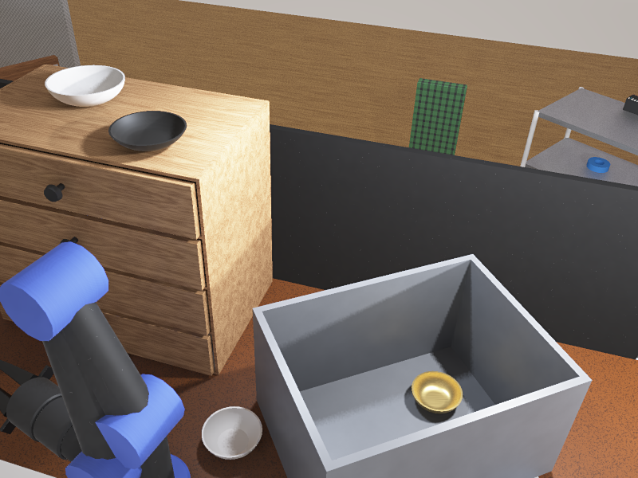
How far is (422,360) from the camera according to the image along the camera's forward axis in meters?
1.18

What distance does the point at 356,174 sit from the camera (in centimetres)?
149.8

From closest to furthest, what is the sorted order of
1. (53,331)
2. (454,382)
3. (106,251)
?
(53,331) → (106,251) → (454,382)

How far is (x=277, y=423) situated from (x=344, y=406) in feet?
0.54

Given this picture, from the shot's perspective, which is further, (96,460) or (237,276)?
(237,276)

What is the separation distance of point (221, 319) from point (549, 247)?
80.4 centimetres

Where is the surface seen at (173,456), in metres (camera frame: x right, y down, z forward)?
(-0.224, 0.336, 0.965)

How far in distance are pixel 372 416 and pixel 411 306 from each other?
200mm

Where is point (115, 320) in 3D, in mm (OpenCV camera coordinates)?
(-365, 146, 1121)

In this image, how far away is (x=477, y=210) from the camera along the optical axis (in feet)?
4.79

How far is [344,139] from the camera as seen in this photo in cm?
146.0

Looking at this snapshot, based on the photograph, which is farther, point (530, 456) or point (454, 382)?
point (454, 382)

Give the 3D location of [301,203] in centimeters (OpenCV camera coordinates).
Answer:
(-4.6, -9.0, 159.7)

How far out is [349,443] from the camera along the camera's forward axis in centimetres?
103.0

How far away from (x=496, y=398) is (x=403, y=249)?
56.1cm

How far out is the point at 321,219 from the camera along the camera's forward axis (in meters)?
1.61

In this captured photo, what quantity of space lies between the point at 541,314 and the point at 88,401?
1161mm

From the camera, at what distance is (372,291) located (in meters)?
1.03

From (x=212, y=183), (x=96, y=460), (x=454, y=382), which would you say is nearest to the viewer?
(x=96, y=460)

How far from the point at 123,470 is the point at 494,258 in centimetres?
100.9

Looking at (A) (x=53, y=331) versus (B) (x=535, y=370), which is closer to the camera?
(A) (x=53, y=331)

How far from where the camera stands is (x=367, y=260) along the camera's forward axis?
164.1cm

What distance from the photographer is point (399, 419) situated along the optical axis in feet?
3.51
